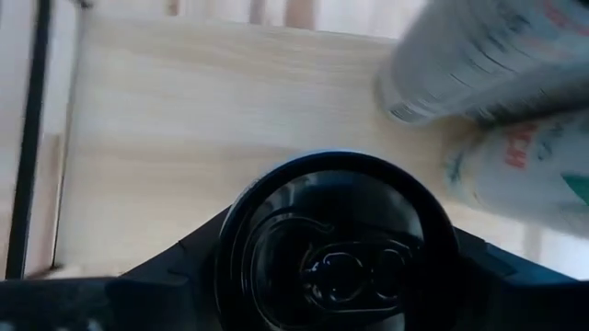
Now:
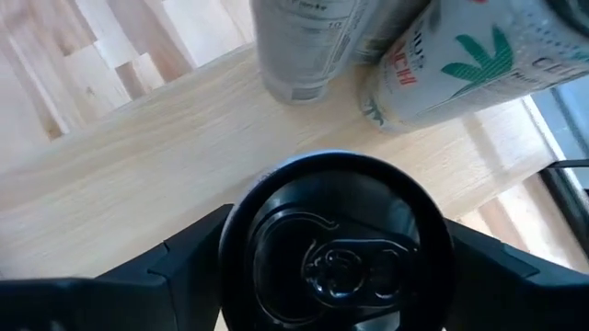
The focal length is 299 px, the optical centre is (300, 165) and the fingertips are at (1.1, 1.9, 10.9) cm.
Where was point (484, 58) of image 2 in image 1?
out of view
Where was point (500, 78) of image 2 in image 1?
out of view
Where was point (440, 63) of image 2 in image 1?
[565, 167]
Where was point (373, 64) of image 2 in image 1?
[480, 127]
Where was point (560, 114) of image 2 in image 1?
out of view
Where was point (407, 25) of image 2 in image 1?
[545, 112]
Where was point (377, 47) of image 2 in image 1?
[497, 115]
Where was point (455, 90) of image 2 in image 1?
[559, 200]
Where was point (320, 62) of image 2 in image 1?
[447, 96]
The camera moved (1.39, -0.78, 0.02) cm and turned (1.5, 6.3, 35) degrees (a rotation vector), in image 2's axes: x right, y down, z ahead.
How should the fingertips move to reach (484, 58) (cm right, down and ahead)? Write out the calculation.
Same point in image 1: out of view, so can't triangulate
Depth by eye ≈ 10.0 cm
Right of the camera = (x - centre x) · depth / focal length = (484 - 300) · 10.0 / 299 = 6.2 cm
Down from the camera = (y - centre y) · depth / focal length = (58 - 165) · 10.0 / 299 = -3.6 cm
From the fingertips = (right, down, depth) - fingertips = (6.2, -3.6, 10.0) - (1.1, 1.9, 10.9) = (5.1, -5.5, -0.9) cm
Between the fingers? no
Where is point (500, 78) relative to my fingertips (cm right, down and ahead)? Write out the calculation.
Same point in image 1: out of view, so can't triangulate
Depth by eye ≈ 10.4 cm
Right of the camera = (x - centre x) · depth / focal length = (500 - 300) · 10.4 / 299 = 7.0 cm
Down from the camera = (y - centre y) · depth / focal length = (78 - 165) · 10.4 / 299 = -3.0 cm
From the fingertips = (right, down, depth) - fingertips = (7.0, -3.0, 10.4) - (1.1, 1.9, 10.9) = (5.9, -4.9, -0.5) cm
Between the fingers? no
